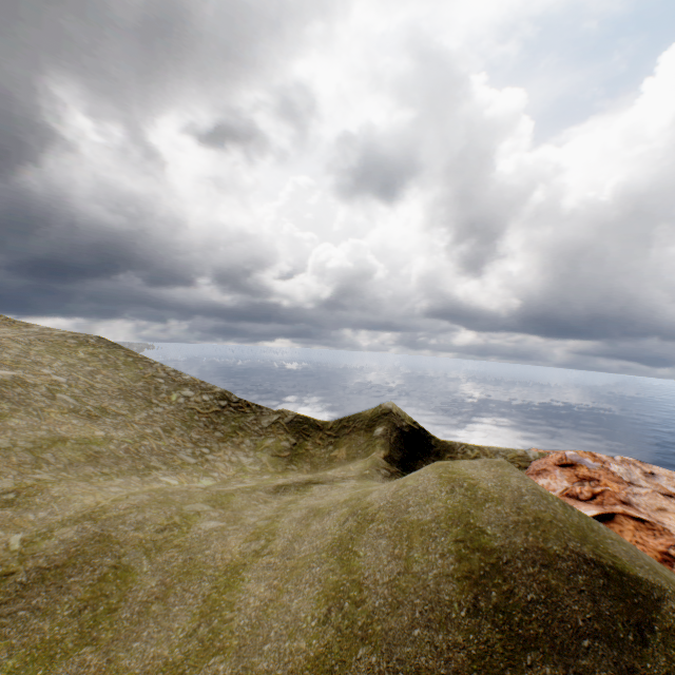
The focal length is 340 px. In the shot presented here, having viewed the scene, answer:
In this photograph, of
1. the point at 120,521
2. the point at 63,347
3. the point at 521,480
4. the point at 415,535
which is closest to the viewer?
the point at 415,535

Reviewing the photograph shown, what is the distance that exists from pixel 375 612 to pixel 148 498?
10018 mm

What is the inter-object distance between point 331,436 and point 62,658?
78.9ft

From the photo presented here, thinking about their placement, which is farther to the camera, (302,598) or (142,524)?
(142,524)

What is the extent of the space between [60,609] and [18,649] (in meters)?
0.91

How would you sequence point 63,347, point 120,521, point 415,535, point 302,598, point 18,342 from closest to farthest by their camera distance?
point 302,598
point 415,535
point 120,521
point 18,342
point 63,347

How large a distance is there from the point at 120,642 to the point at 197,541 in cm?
335

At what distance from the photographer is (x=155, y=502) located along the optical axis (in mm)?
12742

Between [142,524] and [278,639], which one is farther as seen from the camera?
[142,524]

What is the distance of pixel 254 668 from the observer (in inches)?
264

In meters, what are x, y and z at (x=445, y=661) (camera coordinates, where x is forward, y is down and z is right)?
(6.17, 5.93, 1.98)

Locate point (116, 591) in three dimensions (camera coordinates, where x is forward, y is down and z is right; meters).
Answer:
(8.79, 6.61, -5.75)

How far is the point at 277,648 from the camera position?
6.95m

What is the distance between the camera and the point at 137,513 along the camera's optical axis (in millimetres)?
11680

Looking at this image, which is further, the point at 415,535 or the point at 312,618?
the point at 415,535

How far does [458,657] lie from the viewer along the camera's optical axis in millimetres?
6195

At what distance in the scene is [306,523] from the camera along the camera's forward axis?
11.5 meters

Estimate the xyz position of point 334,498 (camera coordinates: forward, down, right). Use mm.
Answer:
(13906, 6627, -109)

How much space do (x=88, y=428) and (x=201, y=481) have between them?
7.25 meters

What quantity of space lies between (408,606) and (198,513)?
29.0ft

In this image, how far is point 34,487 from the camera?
495 inches

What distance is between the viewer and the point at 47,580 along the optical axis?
28.6 feet

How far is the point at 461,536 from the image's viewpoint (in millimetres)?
8117
